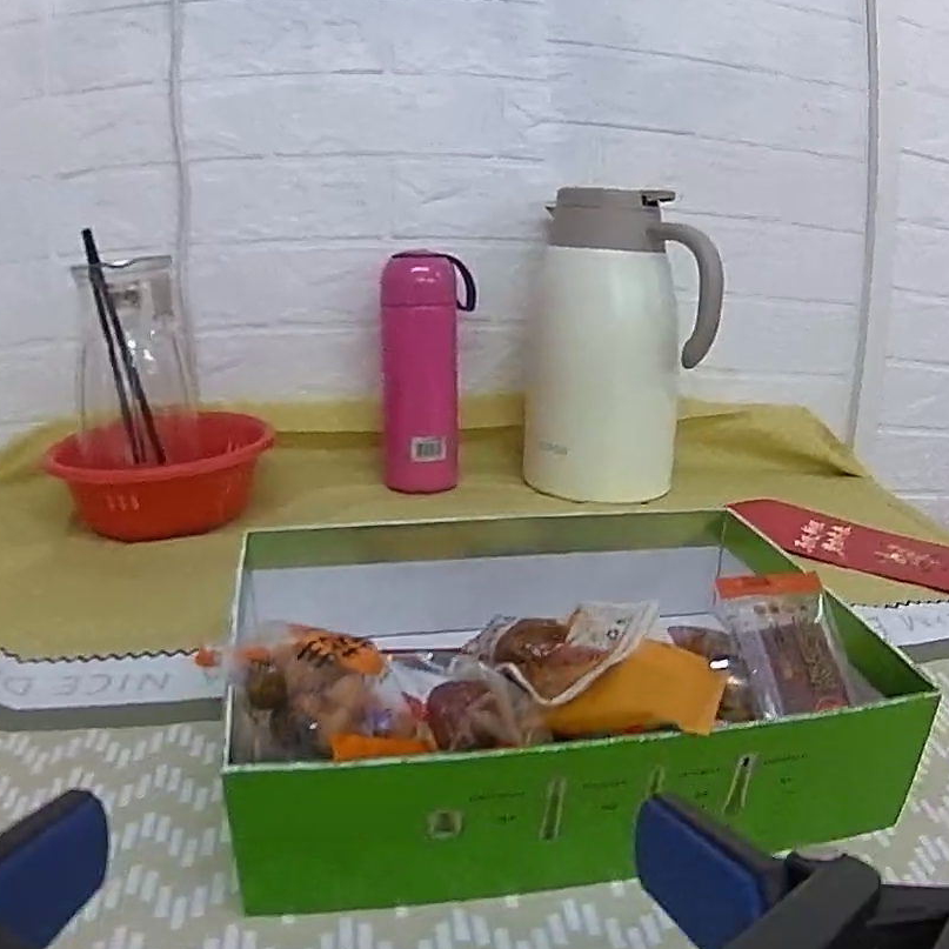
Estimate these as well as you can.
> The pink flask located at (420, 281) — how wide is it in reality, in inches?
2.5 in
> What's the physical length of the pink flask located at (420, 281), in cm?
20.0 cm
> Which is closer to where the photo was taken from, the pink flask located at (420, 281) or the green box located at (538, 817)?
The green box
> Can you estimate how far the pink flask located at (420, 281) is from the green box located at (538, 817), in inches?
19.6 in
